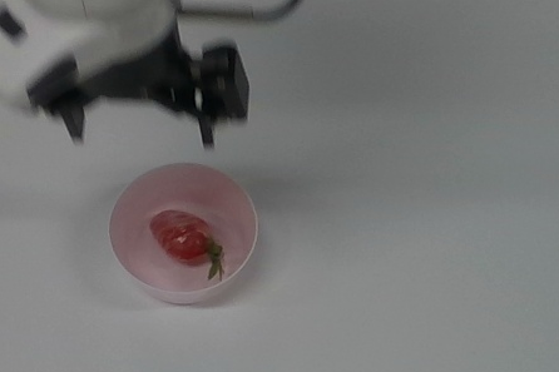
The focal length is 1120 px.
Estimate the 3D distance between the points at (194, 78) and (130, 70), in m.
0.091
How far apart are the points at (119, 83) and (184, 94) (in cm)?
7.7
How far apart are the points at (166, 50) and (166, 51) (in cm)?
0.1
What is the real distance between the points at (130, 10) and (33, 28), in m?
0.051
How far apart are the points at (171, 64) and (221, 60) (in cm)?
3.4
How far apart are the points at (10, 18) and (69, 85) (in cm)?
14.2
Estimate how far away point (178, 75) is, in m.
0.688
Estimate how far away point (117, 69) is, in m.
0.636
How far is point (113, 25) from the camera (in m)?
0.582
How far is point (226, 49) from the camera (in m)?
0.687
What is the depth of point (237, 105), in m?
0.718
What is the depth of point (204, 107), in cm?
72.8
